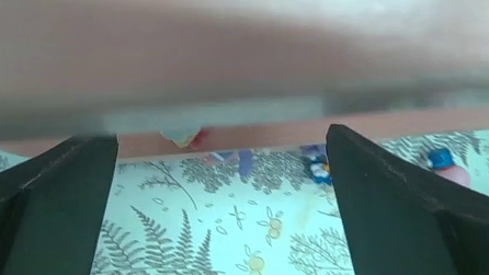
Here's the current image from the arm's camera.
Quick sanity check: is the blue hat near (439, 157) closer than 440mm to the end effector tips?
yes
